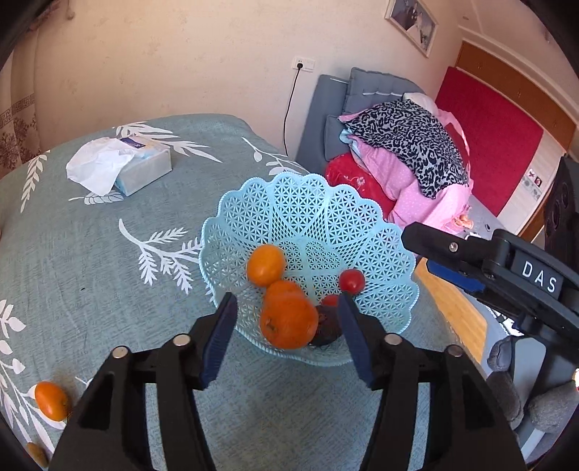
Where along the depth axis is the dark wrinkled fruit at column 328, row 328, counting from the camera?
Its depth is about 16.7cm.

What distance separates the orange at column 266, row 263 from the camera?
Roughly 20.4cm from the viewpoint.

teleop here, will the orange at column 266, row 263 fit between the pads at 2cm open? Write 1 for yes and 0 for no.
0

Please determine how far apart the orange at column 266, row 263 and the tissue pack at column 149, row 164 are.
That's roughly 22.7cm.

